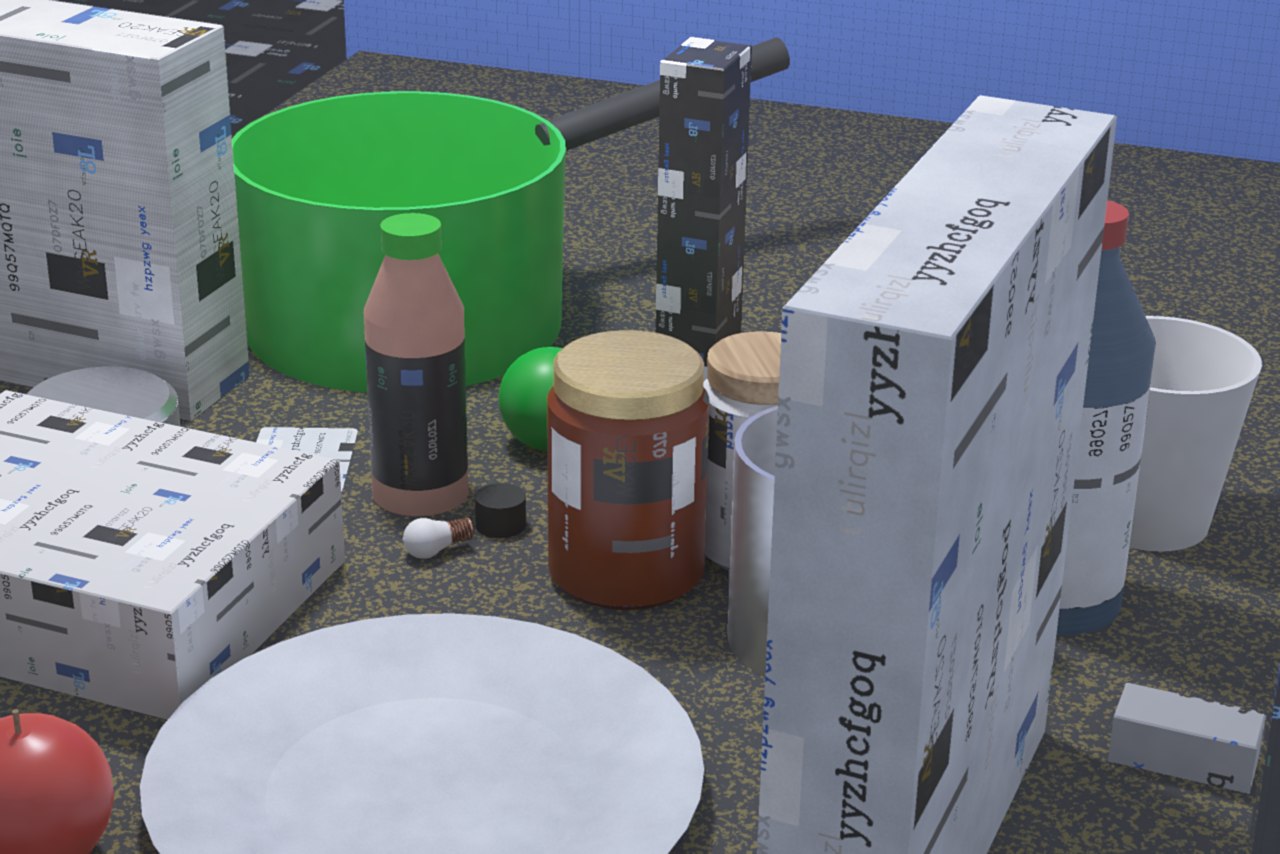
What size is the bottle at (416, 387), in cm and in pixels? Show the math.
Real size ≈ 15.9 cm
Edge pixels: (410, 213), (421, 515)
Apparent size = √((421 − 410)² + (515 − 213)²) = 302 px
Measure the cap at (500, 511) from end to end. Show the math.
Real size ≈ 2.9 cm
Edge pixels: (500, 483), (500, 537)
Apparent size = 537 − 483 = 54 px
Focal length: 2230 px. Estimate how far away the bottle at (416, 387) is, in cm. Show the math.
Distance = focal length × real size ÷ apparent size = 2230 × 15.9 ÷ 302 = 117.4 cm
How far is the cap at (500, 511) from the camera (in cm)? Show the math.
Distance = focal length × real size ÷ apparent size = 2230 × 2.9 ÷ 54 = 119.8 cm
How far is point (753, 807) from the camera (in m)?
0.945
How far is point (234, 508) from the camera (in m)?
1.048
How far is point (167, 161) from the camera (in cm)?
118.0
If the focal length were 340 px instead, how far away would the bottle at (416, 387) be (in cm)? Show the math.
Distance = focal length × real size ÷ apparent size = 340 × 15.9 ÷ 302 = 17.9 cm
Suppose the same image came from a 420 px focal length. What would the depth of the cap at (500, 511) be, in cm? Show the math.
Distance = focal length × real size ÷ apparent size = 420 × 2.9 ÷ 54 = 22.6 cm
